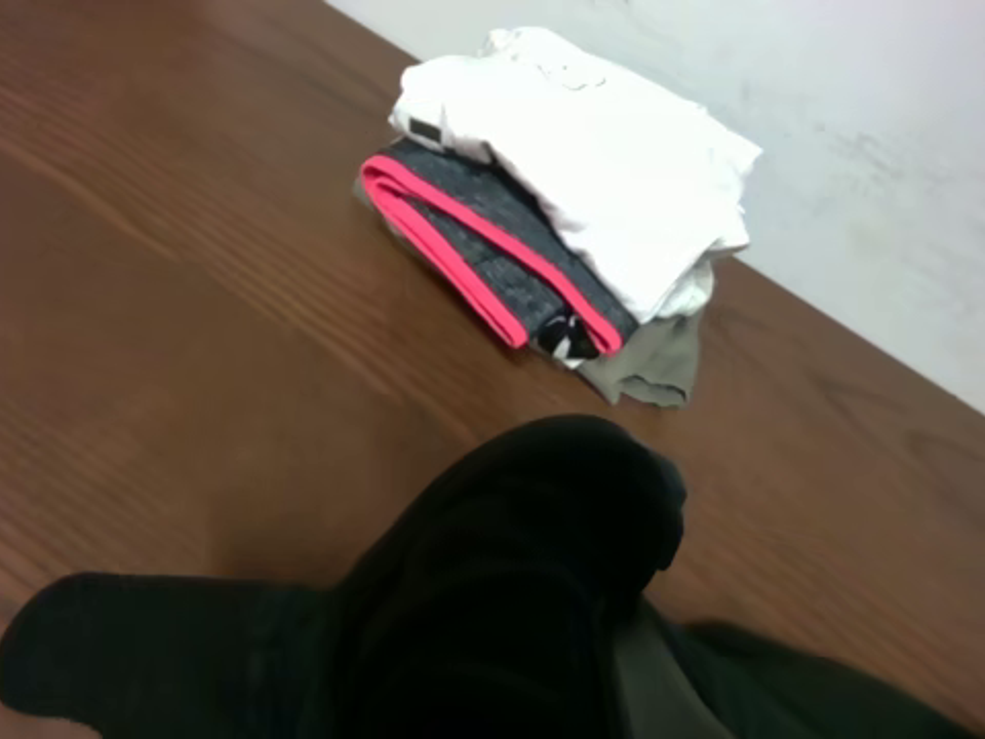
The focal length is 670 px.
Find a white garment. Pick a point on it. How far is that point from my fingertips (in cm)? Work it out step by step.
Where the fingertips would meet: at (560, 606), depth ~ 9.5 cm
White garment: at (633, 167), depth ~ 38.4 cm
Ahead = object depth - fingertip depth = 38.4 - 9.5 = 28.9 cm
Right of the fingertips ~ 3.9 cm
Down from the fingertips ~ -15.0 cm
Distance = sqrt(ahead**2 + right**2 + down**2) = sqrt(28.9**2 + 3.9**2 + (-15.0)**2) = 32.8 cm
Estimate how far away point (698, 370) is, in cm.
51.5
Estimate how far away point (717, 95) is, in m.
0.56
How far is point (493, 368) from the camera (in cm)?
43.7
